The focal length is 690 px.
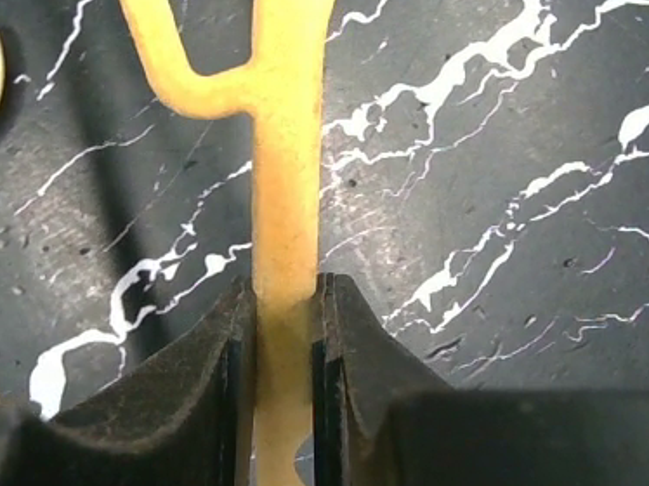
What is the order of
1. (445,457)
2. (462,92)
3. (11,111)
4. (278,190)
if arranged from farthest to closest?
1. (462,92)
2. (11,111)
3. (278,190)
4. (445,457)

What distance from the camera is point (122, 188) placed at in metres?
0.230

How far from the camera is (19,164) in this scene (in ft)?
0.737

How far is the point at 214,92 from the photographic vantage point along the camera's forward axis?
116 millimetres

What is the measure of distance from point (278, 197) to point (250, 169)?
11.5cm

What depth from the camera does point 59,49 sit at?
221 millimetres

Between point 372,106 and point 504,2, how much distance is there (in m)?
0.061

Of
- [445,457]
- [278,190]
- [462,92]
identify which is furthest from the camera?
[462,92]

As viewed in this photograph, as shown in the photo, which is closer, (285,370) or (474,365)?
(285,370)

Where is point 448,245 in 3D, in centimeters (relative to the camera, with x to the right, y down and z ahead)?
(4.5, 0.1, 25.0)

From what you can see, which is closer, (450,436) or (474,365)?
(450,436)

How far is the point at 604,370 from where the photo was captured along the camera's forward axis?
0.266 m

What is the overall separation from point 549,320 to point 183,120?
0.504 feet

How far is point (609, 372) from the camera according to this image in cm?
26.7

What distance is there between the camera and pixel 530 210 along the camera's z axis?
0.827ft

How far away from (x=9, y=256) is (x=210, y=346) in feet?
0.520

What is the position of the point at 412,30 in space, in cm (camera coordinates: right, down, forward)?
(3.1, -7.5, 23.6)

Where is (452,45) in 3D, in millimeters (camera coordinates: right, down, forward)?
(45, -70, 239)

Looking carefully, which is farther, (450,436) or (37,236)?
(37,236)

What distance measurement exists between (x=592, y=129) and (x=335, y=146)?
0.318 feet

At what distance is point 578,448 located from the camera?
32 millimetres

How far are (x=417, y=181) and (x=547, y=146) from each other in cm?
5.1

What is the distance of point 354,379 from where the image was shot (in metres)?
0.086
